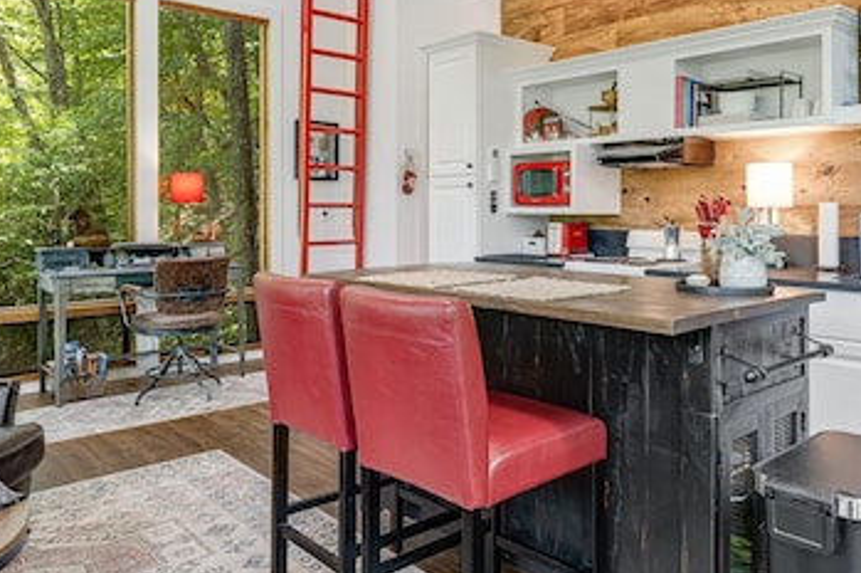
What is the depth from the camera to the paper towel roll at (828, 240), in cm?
355.1
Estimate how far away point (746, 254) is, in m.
2.06
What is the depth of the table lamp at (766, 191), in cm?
360.2
